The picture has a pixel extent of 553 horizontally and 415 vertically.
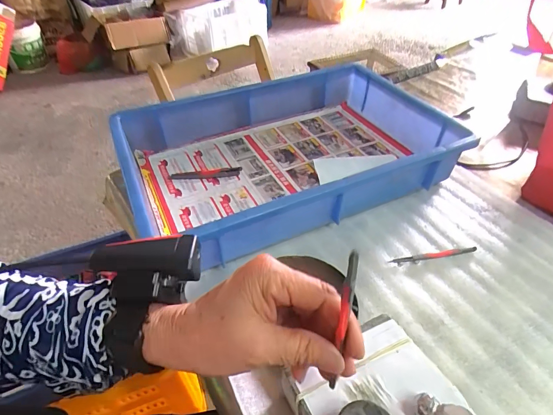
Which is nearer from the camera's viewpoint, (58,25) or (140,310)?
(140,310)

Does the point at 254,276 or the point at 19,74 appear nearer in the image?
the point at 254,276

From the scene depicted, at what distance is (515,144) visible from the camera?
615mm

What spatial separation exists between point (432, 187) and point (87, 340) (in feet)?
1.432

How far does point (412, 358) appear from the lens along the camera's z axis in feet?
0.851

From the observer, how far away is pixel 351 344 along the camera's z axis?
21.2 centimetres

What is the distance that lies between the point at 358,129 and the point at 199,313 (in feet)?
1.558

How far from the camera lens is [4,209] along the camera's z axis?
132.3cm

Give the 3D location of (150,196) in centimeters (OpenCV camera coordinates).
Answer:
(-16.9, -1.4, 46.7)

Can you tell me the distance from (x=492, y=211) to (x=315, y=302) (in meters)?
0.366

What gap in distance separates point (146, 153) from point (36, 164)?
3.933 feet

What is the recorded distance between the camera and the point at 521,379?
0.303 m

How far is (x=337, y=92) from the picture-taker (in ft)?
2.126

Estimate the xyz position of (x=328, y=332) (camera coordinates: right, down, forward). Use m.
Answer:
(0.032, 0.078, 0.217)

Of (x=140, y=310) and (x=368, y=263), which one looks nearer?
(x=140, y=310)

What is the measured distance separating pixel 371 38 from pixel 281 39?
2.404 ft

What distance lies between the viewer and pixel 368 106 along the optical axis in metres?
0.630

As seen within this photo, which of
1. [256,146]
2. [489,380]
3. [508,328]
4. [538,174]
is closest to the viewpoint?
[489,380]

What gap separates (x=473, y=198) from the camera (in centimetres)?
47.6

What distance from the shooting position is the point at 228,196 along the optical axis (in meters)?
0.477

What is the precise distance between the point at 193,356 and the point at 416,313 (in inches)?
9.42

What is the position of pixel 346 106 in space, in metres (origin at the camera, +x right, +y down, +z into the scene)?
(0.134, -0.192, 0.664)

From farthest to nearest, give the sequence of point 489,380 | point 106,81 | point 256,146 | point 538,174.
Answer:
point 106,81, point 256,146, point 538,174, point 489,380
